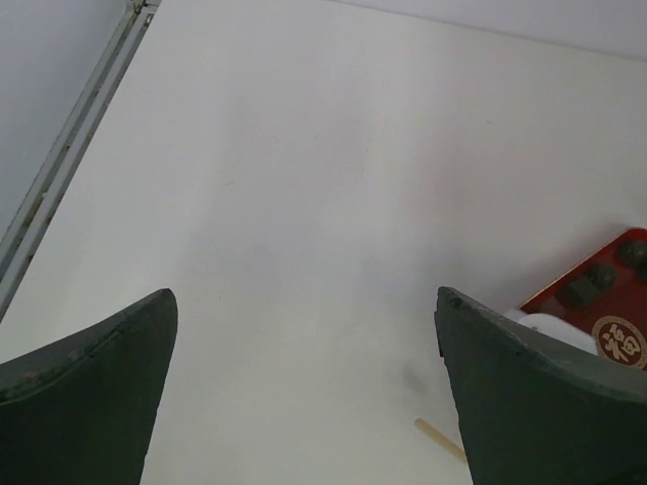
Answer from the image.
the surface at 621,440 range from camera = 6 centimetres
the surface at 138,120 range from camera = 49 centimetres
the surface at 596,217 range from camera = 50 centimetres
